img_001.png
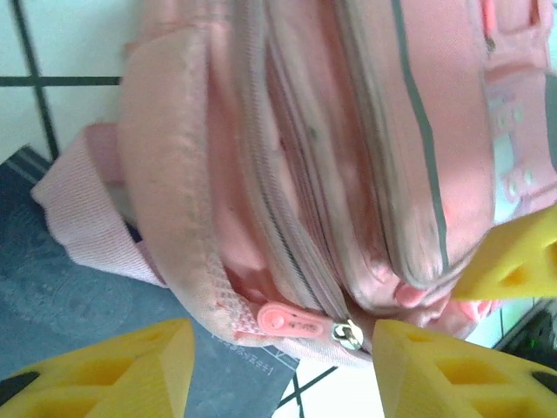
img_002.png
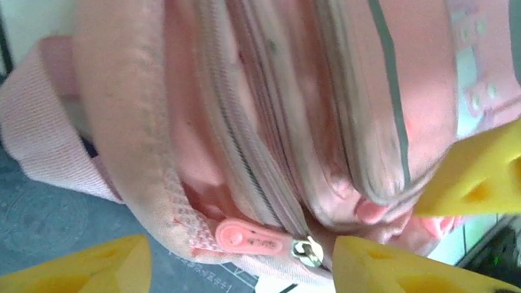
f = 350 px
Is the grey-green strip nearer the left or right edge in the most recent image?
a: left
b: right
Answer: b: right
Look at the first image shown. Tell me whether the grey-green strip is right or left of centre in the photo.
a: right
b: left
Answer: a: right
